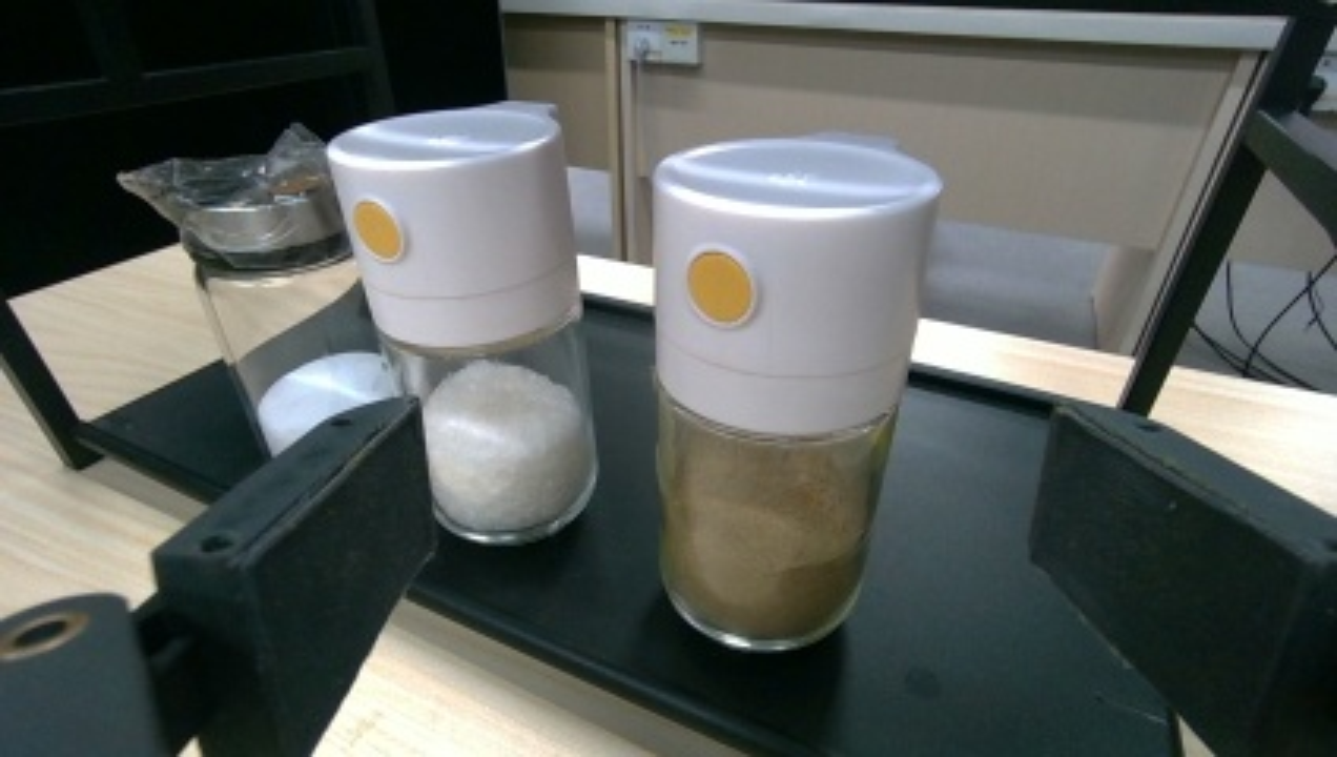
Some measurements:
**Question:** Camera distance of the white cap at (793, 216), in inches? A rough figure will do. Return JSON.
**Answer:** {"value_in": 5}

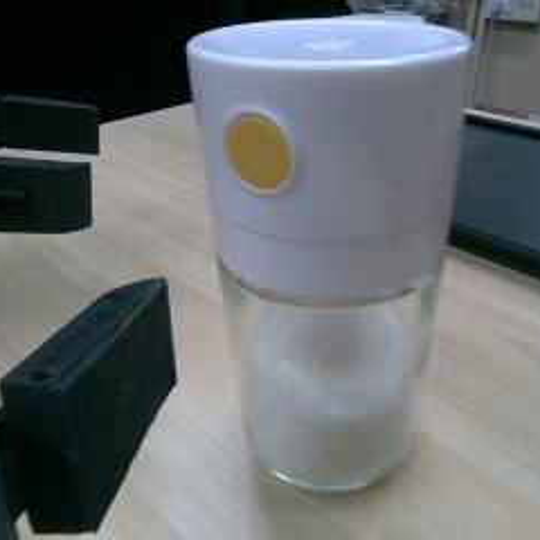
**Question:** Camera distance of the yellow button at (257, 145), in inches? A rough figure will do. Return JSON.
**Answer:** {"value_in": 4}

